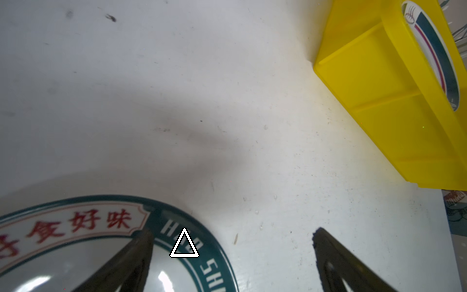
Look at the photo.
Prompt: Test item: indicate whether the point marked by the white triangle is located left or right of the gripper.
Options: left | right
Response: left

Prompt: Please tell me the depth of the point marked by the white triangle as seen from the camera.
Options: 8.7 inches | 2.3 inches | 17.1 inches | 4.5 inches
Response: 4.5 inches

